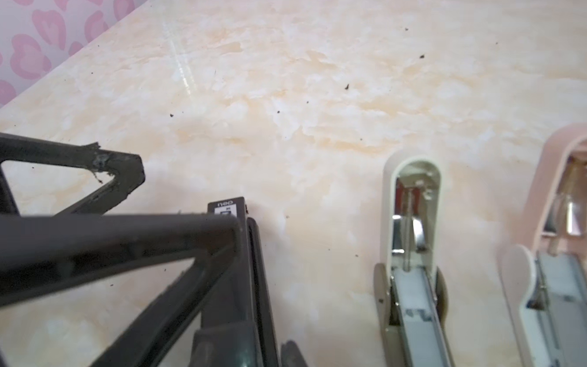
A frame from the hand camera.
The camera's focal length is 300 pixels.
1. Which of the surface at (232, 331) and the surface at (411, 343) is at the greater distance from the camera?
surface at (411, 343)
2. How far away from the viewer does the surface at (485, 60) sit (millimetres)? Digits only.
305
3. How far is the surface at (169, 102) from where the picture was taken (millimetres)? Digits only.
312
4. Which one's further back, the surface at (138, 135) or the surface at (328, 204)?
surface at (138, 135)
